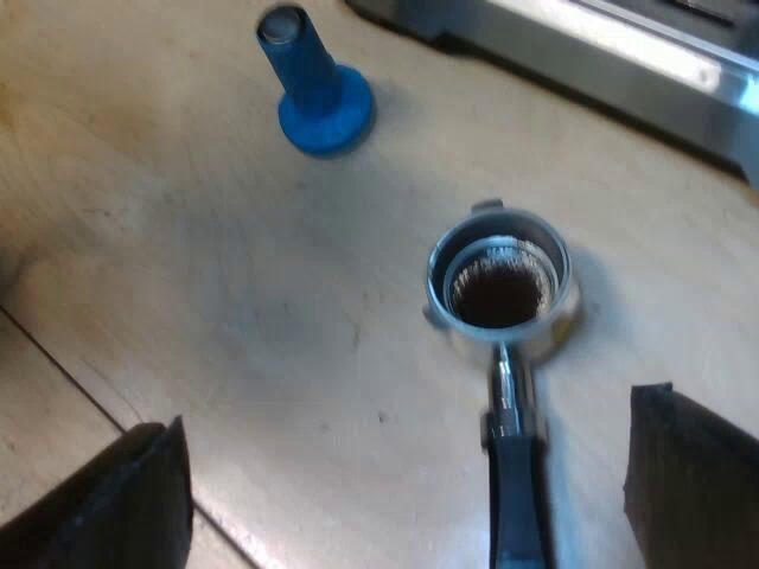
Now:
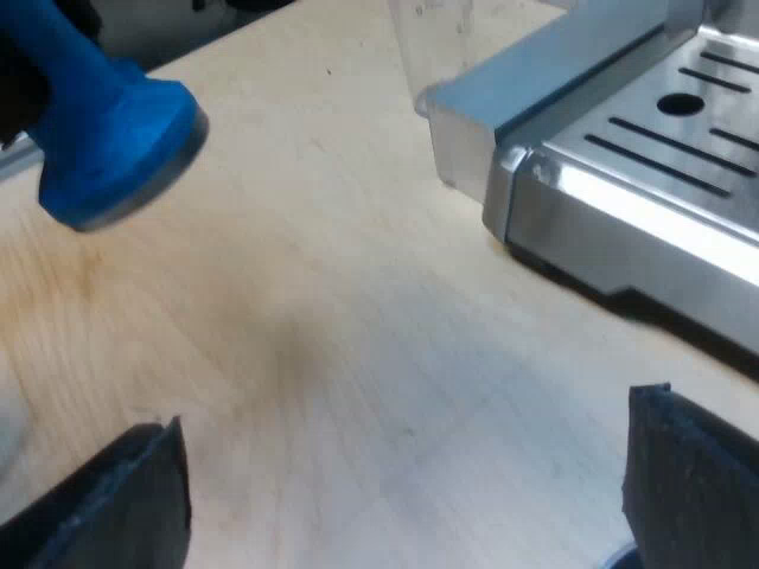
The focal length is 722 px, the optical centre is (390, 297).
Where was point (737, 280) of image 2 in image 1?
[512, 16]
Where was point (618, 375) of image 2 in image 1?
[448, 105]
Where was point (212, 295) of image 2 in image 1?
[115, 101]
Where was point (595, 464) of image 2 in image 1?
[436, 177]
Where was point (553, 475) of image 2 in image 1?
[407, 193]
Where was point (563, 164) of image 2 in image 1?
out of view
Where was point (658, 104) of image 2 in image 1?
out of view
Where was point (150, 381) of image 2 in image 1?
[88, 185]
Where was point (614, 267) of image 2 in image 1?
[431, 16]
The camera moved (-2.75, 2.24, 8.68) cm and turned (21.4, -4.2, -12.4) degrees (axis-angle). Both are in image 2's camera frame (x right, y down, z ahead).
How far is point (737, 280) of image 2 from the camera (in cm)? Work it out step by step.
Match in image 1: (512, 16)
Lens distortion: small
With the camera's turn undone = (512, 16) rotated by (-21.4, 4.2, 12.4) degrees = (585, 331)
Shift in x = 585 - 737 = -152 px
Pixels from centre = 585 - 390 = 195 px
Depth = (focal length * move right - pixels from centre * move ahead) / shift = (722 * (-2.75) - 195 * 8.68) / (-152) = (-1985.5 - 1692.6) / (-152) = -3678.1 / (-152) = 24.2 cm
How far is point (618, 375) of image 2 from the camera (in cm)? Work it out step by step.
Match in image 1: (448, 105)
Lens distortion: small
With the camera's turn undone = (448, 105) rotated by (-21.4, 4.2, 12.4) degrees = (510, 399)
Shift in x = 510 - 618 = -108 px
Pixels from centre = 510 - 390 = 120 px
Depth = (focal length * move right - pixels from centre * move ahead) / shift = (722 * (-2.75) - 120 * 8.68) / (-108) = (-1985.5 - 1041.6) / (-108) = -3027.1 / (-108) = 28.0 cm
